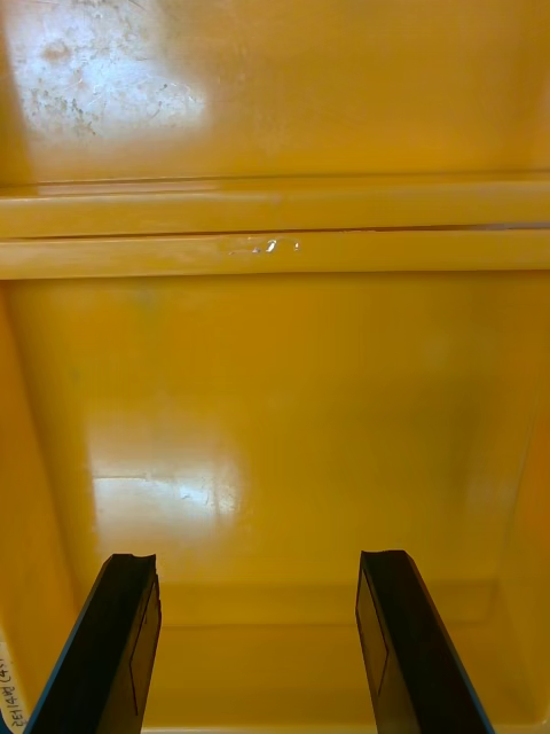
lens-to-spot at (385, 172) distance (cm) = 22.0
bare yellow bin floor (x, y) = (276, 400)
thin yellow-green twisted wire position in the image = not in view
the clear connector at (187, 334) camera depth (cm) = not in frame
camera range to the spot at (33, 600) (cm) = 27.4
